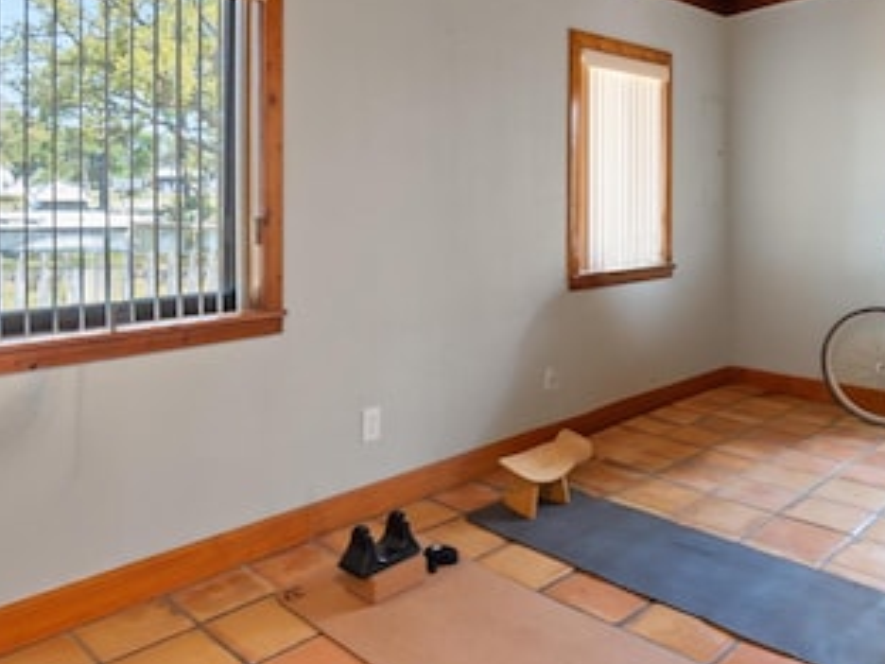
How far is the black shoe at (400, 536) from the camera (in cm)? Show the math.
Opposite edges: (389, 512), (410, 558)
Actual size across the view ~ 16.0 cm
Size in the image = sqrt((410 - 389)**2 + (558 - 512)**2) = 51 px
Focal length ~ 790 px
Distance = focal length * actual size / size in the image = 790 * 16.0 / 51 = 247.8 cm
